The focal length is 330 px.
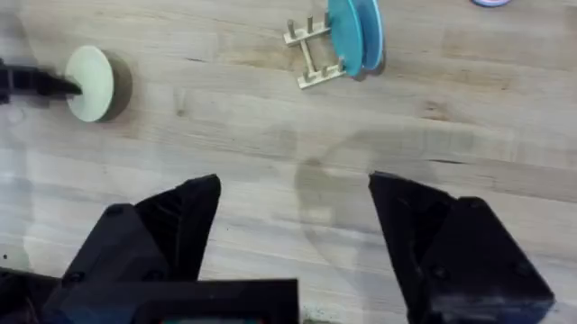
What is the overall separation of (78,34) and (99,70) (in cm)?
8.8

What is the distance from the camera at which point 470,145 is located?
47.4 centimetres

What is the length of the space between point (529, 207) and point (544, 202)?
0.86 inches

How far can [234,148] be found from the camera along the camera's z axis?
1.661 feet

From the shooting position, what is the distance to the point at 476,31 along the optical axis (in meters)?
0.471

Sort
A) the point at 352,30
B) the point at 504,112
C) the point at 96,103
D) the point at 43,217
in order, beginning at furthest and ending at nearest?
the point at 43,217
the point at 96,103
the point at 504,112
the point at 352,30

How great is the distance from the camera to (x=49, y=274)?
0.538 meters

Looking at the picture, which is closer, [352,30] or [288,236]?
[352,30]

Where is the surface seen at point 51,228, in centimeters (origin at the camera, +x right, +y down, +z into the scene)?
(-39.2, 11.6, 53.6)

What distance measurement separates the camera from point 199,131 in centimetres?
51.1

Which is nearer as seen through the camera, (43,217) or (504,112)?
(504,112)

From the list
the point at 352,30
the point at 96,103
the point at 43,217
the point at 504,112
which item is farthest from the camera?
the point at 43,217

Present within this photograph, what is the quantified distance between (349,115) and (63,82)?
427 mm

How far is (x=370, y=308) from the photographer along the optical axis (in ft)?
1.607

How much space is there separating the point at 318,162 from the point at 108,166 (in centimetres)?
33.4

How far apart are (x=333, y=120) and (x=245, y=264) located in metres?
0.257

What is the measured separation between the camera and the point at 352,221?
491mm

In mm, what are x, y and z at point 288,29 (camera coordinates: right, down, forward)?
(-5, -182, 468)

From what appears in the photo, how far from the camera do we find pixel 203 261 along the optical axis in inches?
20.20

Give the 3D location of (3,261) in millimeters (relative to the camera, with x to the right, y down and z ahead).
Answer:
(-479, 173, 545)

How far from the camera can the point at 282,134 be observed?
499 millimetres

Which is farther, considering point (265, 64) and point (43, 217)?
point (43, 217)

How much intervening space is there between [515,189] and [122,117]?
1.967 ft
